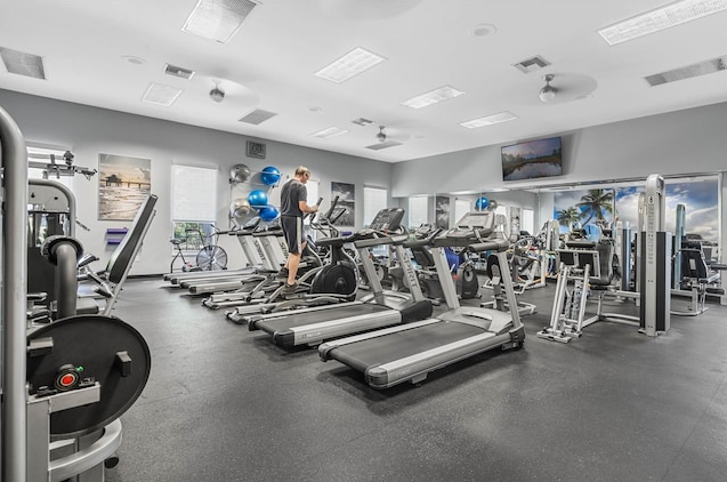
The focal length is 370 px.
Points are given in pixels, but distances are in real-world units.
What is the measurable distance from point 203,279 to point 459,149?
7047 mm

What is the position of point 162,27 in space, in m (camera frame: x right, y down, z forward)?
(-2.30, -2.44, 4.30)

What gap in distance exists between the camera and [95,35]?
4.52m

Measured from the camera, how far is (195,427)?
2.07 m

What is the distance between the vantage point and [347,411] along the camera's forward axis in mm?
2283

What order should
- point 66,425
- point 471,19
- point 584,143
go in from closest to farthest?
1. point 66,425
2. point 471,19
3. point 584,143

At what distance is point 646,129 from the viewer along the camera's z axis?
6.92m

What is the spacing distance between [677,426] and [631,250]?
502 cm

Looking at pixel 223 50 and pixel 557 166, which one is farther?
pixel 557 166

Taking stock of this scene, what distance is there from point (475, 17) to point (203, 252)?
6.97 m

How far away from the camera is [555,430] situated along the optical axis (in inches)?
82.0

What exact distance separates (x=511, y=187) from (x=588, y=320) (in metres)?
5.16

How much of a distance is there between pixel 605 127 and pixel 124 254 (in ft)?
27.9

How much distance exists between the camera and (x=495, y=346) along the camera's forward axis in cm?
330

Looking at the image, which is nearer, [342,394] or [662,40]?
[342,394]

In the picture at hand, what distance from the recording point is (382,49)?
15.4 feet

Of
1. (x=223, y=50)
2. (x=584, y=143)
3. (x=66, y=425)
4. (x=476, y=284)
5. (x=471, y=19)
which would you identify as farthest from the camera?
(x=584, y=143)

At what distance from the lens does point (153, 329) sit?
13.4 feet

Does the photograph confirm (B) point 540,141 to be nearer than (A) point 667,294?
No

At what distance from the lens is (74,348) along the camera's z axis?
4.45ft

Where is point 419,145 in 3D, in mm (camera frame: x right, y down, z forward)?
(1445, -2459, 9670)

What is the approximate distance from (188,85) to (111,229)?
3472 mm

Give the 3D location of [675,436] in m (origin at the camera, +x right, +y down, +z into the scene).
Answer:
(1.69, 1.06, 2.03)
